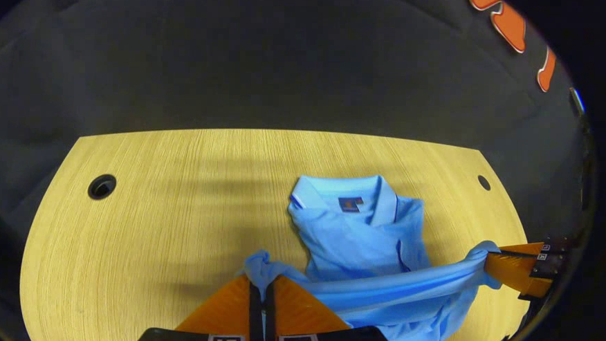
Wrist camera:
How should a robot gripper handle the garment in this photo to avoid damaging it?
Grip the fabric gently but firmly and move it slowly so that it doesn't get overstretched.
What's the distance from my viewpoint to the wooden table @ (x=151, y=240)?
22.4 cm
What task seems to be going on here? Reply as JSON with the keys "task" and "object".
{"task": "folding or straightening", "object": "shirt"}
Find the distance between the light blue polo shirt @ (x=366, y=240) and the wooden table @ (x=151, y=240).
28.9 cm
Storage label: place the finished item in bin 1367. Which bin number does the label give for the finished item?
Bin 1367
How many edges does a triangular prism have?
Nine edges
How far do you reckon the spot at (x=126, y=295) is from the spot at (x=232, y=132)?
35.5 cm
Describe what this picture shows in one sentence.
Two grippers with orange fingers hold parts of a light blue collared shirt over a light wood table, with dark material in the background.
